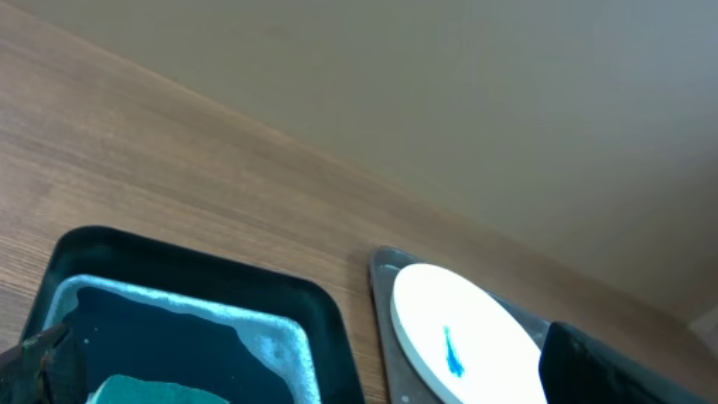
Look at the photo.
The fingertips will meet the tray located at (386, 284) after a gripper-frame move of 7.2 centimetres right, 21.6 centimetres down and 29.5 centimetres forward.
